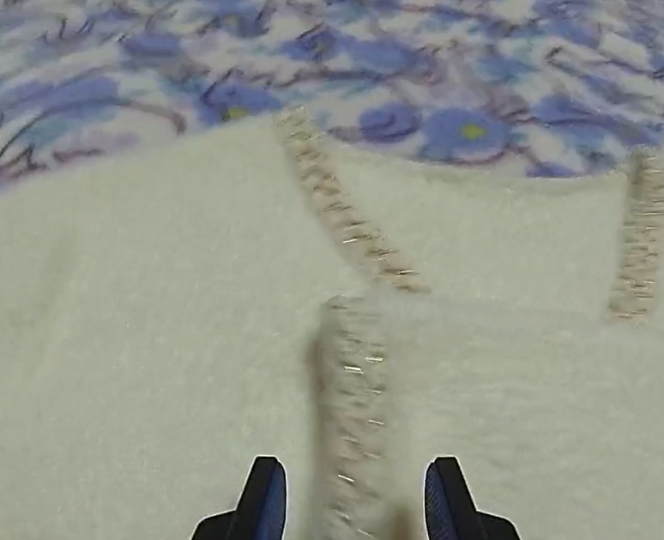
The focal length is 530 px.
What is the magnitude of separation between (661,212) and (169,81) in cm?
27.0

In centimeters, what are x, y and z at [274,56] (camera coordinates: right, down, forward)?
(-3.5, -12.9, 29.9)

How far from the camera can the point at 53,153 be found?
0.755 ft

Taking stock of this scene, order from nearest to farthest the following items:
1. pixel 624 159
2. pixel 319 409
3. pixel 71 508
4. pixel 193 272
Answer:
pixel 71 508 < pixel 319 409 < pixel 193 272 < pixel 624 159

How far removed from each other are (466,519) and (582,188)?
20.5cm

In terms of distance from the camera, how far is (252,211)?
20.3 cm

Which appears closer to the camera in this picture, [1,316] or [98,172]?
[1,316]

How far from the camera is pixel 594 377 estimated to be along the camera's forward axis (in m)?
0.178

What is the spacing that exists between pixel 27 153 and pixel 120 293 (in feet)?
0.383

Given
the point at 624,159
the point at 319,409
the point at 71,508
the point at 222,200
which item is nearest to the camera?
the point at 71,508

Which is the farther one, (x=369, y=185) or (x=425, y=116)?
(x=425, y=116)

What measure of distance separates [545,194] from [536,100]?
0.301 ft

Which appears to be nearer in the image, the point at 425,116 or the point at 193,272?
the point at 193,272

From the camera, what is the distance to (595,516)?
5.64 inches

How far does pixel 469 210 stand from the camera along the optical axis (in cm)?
22.3

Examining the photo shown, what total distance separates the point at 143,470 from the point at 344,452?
0.059m

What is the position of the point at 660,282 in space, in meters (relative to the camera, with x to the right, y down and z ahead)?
(0.152, 0.001, 0.212)

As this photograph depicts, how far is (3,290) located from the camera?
0.554ft

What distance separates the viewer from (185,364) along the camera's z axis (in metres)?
0.161

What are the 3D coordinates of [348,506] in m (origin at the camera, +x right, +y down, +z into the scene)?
(0.004, 0.064, 0.135)

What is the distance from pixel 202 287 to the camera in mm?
180

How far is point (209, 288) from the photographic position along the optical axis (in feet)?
0.589

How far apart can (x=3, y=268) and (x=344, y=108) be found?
18.1 cm
